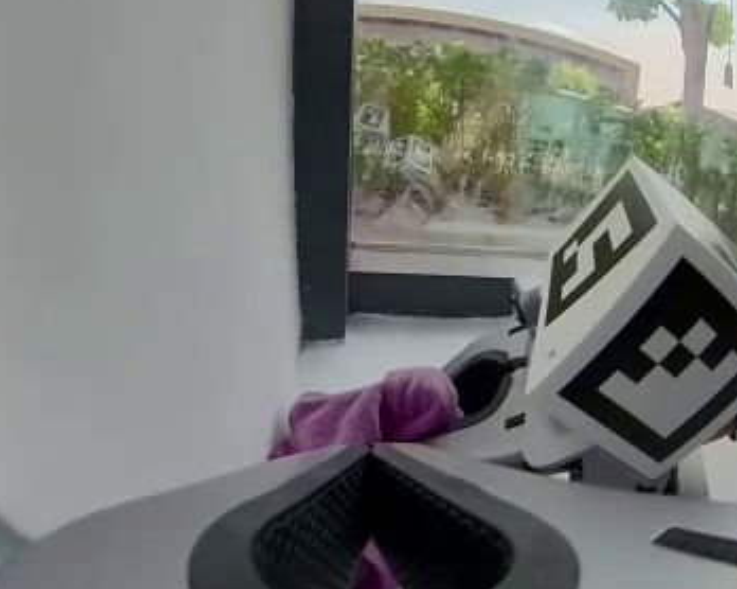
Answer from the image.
(1) Is the separation between the cloth and the camera under 300 mm? Answer yes or no.
Solution: yes
